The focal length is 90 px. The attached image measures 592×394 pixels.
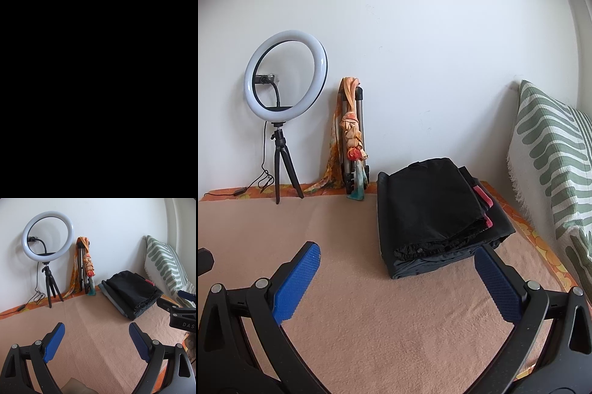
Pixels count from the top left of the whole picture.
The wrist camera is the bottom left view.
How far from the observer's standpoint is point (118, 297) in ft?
1.330

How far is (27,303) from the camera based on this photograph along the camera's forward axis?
45.9 centimetres

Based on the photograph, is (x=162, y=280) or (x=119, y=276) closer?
(x=119, y=276)

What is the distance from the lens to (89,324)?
35.0 cm

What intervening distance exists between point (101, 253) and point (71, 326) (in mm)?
456

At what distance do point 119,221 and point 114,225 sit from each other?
0.183 feet

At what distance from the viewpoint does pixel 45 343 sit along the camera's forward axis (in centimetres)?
6.6

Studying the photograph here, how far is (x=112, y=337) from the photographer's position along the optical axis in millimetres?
295

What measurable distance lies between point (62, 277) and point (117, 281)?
323 mm

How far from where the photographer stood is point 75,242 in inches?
17.47

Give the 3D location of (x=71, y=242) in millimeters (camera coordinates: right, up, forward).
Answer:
(-119, 241, 353)

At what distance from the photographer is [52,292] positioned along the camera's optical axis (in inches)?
18.86

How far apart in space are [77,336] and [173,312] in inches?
11.69

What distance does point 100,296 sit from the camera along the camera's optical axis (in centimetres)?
51.3

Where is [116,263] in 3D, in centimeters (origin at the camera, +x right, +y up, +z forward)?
(13.5, 23.4, 62.7)

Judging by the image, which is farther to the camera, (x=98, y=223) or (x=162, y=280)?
(x=162, y=280)

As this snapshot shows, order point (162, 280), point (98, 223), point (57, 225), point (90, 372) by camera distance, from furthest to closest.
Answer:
point (162, 280) → point (98, 223) → point (57, 225) → point (90, 372)

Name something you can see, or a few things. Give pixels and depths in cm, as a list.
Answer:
- small tripod [48,273]: 38.1 cm
- orange scarf [89,266]: 44.6 cm
